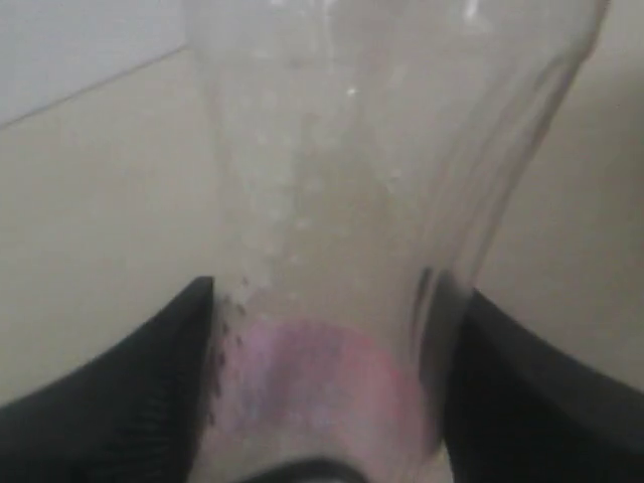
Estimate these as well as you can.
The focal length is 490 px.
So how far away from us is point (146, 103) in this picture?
47.6 cm.
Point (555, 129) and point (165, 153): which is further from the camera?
Point (165, 153).
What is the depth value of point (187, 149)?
45.2 cm.
